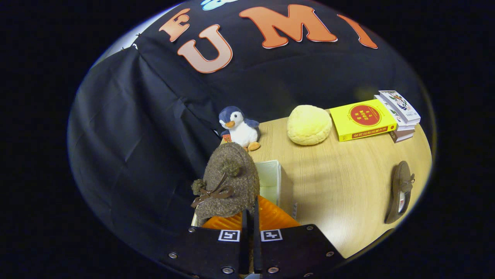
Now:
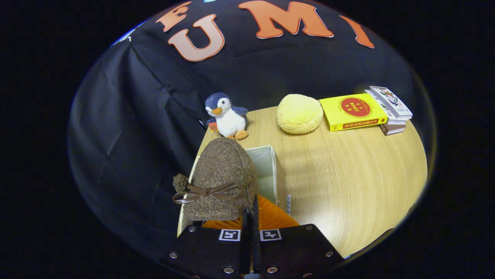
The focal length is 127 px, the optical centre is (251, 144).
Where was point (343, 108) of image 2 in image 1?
[352, 117]
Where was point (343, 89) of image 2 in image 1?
[352, 96]
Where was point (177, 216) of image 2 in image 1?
[190, 219]
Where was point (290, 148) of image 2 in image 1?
[299, 159]
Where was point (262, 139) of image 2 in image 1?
[273, 150]
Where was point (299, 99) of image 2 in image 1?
[308, 110]
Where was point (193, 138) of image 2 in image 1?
[208, 148]
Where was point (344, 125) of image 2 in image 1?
[353, 135]
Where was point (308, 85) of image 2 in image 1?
[317, 93]
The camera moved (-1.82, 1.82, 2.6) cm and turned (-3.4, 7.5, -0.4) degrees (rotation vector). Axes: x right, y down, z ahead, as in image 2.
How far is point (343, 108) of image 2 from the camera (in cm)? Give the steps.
Match in image 1: (352, 117)
Lens distortion: too large to triangulate
Depth by eye ~ 37.9 cm
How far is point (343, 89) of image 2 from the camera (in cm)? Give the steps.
Match in image 1: (352, 96)
Lens distortion: too large to triangulate
Depth by eye ~ 47.0 cm
